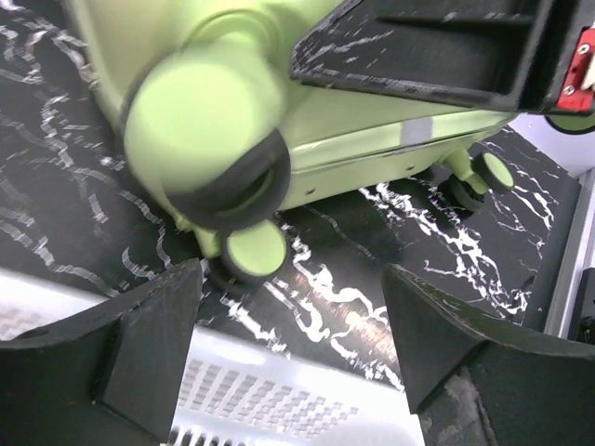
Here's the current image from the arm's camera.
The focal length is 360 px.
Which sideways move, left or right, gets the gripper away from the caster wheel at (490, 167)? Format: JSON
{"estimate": "left"}

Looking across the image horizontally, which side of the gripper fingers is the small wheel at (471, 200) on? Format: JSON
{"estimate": "right"}

